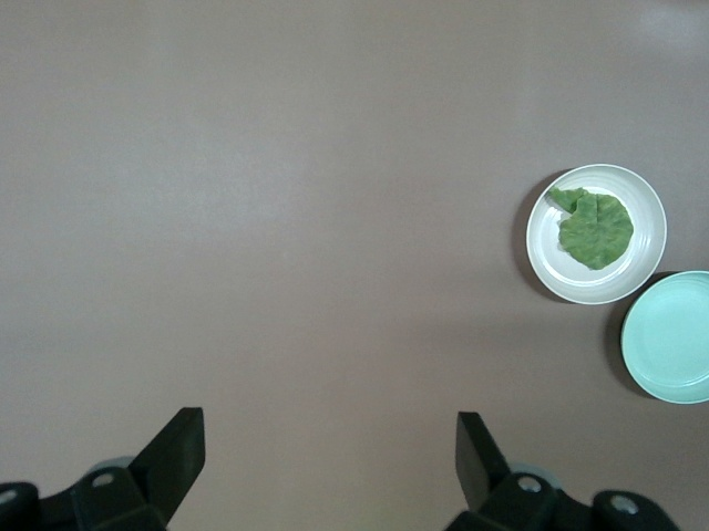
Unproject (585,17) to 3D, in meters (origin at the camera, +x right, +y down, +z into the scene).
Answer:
(0.316, -0.352, 0.591)

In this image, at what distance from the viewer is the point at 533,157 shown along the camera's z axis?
2.009 ft

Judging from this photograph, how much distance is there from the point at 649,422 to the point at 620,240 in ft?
0.952

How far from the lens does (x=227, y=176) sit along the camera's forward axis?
614 millimetres

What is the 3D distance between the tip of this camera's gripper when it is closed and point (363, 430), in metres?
0.526

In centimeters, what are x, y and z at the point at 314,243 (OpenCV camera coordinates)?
(-6.4, -3.8, 62.5)

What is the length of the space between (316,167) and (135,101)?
0.271 metres

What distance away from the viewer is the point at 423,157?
612 millimetres

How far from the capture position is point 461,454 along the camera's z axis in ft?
0.467

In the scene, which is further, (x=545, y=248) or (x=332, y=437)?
(x=332, y=437)

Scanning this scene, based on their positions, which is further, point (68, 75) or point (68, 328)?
point (68, 328)

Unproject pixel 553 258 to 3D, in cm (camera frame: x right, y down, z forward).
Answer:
(28.3, -1.7, 61.9)

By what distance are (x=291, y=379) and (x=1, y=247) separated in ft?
1.537

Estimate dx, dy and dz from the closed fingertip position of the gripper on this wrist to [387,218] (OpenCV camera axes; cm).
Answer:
(5.2, -13.7, 45.7)

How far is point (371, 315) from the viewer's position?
63.7cm

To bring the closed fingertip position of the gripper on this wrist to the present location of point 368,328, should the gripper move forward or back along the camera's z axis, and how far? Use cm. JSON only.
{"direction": "forward", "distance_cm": 47.5}

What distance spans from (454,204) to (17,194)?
0.633 metres

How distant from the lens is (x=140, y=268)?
62.8 centimetres

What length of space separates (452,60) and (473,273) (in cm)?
30.4

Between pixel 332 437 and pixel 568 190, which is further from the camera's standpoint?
pixel 332 437

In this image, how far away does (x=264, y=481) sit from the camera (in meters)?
0.666

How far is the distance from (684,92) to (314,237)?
22.17 inches

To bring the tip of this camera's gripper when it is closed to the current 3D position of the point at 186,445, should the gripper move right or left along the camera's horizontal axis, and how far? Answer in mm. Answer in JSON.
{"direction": "left", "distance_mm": 45}

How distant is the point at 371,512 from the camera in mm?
672

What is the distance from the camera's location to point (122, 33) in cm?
59.2
